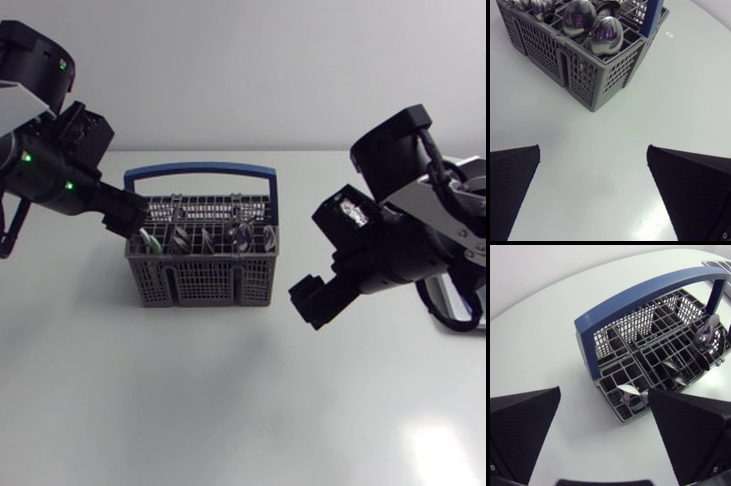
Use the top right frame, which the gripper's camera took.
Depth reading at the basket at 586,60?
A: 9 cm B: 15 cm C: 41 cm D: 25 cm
B

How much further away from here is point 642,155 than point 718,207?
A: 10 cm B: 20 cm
B

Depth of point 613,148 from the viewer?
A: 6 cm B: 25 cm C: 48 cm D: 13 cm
B

